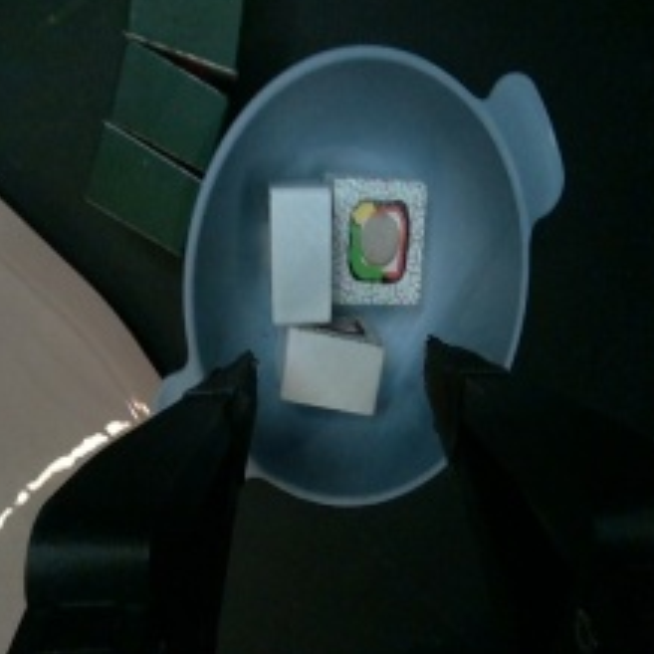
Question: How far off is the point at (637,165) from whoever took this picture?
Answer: 11.0in

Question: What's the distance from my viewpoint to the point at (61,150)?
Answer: 9.4in

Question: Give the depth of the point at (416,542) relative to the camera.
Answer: 12.1in

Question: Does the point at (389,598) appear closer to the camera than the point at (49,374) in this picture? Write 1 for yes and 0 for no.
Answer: 0

